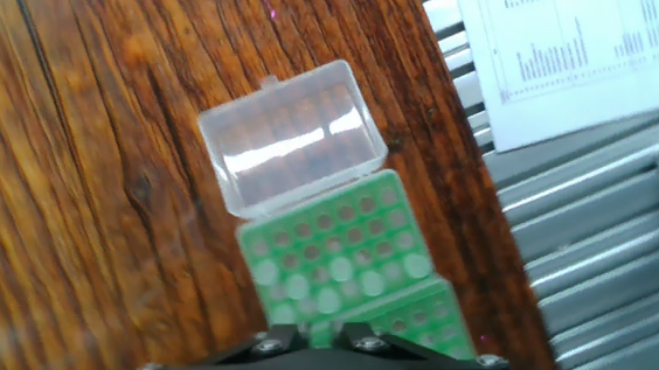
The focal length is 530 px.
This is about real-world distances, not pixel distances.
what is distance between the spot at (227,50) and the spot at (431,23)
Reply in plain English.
The 3D distance between the spot at (227,50) and the spot at (431,23) comes to 7.7 inches.
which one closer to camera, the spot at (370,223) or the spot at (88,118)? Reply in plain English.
Looking at the spot at (370,223) and the spot at (88,118), what sits nearer the lens is the spot at (370,223).
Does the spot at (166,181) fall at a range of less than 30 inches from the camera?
yep
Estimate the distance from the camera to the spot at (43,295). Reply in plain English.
From the look of it, the spot at (43,295) is 19.7 inches from the camera.
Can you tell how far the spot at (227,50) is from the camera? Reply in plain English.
Along the camera's viewing axis, the spot at (227,50) is 19.6 inches out.
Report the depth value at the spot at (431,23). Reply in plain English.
The depth at the spot at (431,23) is 19.8 inches.
